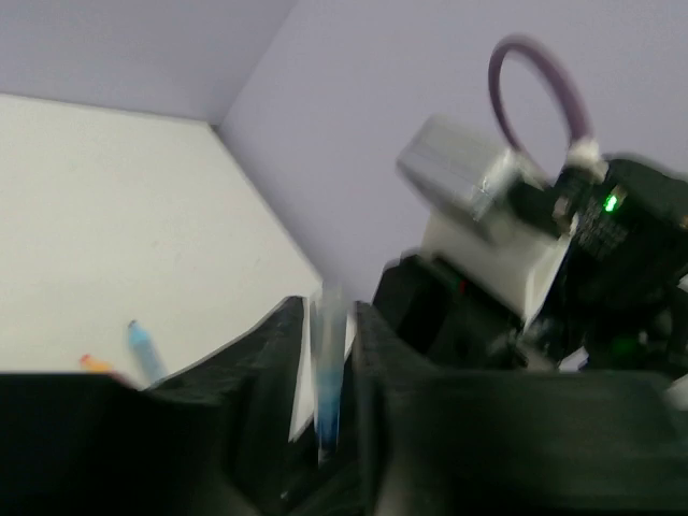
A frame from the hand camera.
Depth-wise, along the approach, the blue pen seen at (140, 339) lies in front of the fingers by one hundred fifty-eight millimetres.
